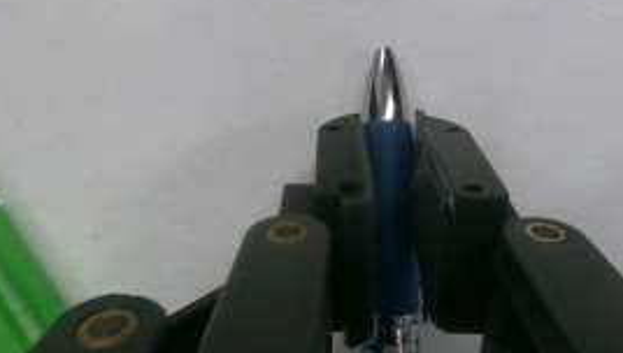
The white table cover at x=614, y=68 is at a depth of 0.105 meters.
Along the camera's viewing axis, the point at x=610, y=289 is 0.063 meters out.
In this photo, of the pen at x=391, y=233 and the point at x=296, y=314, the one closer to the camera is the point at x=296, y=314.
The range from the camera to the point at x=359, y=126 is 0.099 meters.
The distance separating the white table cover at x=614, y=68 and the pen at x=391, y=233 is roughly 0.062 meters.
In this image, the depth of the point at x=38, y=17 is roughly 0.122 meters.
